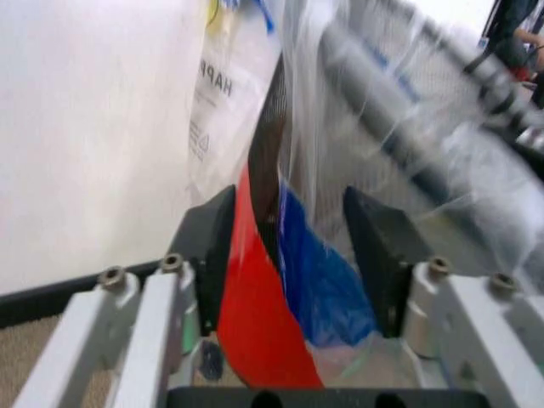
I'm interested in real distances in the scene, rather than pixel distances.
(1) Pixel (54, 176) to pixel (63, 70), how far?
Solution: 11.3 centimeters
(2) What is the distance between the camera and pixel (220, 106)?
Solution: 35.5 centimeters
(3) Quick one: depth of pixel (58, 141)?
Solution: 36.1 centimeters
